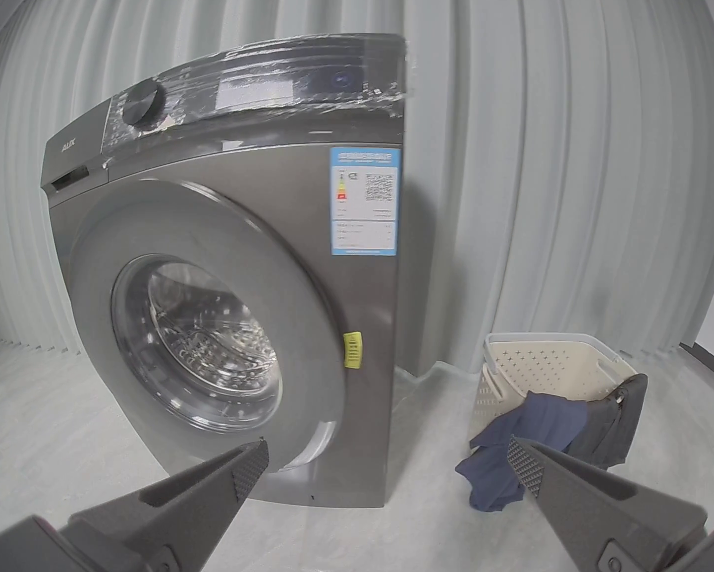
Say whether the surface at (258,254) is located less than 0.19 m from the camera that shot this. no
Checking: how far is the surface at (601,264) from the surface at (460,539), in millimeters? 1114
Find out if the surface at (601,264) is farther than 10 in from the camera yes
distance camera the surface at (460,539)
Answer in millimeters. 387
